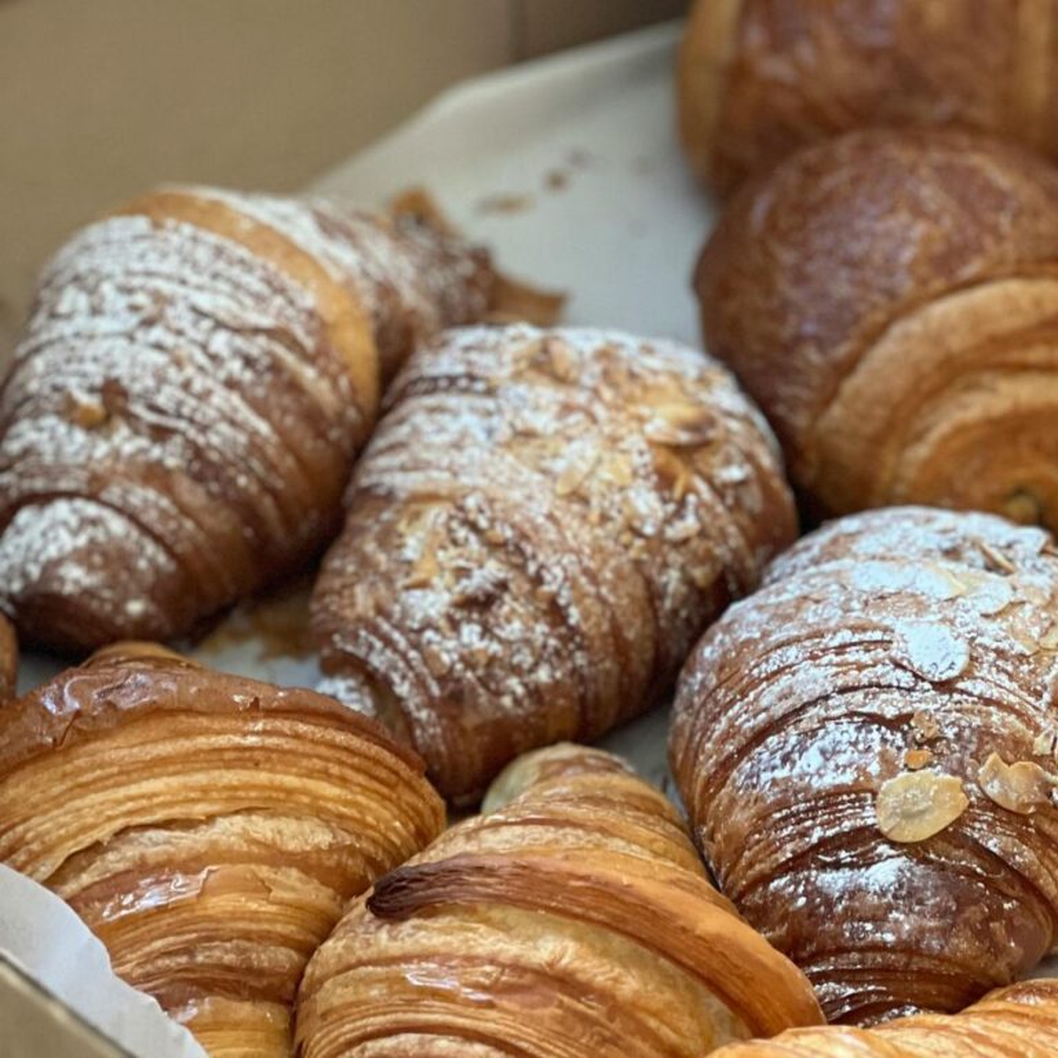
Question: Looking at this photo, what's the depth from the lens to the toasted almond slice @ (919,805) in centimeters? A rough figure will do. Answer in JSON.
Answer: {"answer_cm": 49}

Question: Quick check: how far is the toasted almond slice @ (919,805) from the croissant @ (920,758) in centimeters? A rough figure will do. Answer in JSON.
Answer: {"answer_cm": 1}

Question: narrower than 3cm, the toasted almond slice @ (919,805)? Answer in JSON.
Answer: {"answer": true}

